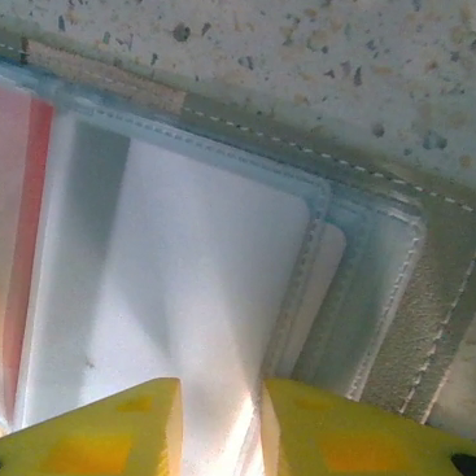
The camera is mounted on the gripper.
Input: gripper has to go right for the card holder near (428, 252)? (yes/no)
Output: Yes
